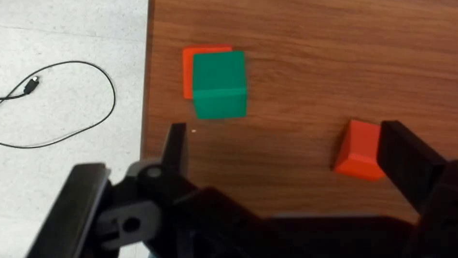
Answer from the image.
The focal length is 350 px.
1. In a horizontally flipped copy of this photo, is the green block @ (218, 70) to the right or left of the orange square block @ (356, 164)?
right
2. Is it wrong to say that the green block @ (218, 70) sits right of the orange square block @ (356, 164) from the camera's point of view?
yes
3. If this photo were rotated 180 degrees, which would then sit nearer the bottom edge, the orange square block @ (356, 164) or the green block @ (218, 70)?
the green block
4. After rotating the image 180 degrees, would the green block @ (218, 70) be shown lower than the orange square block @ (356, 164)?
yes
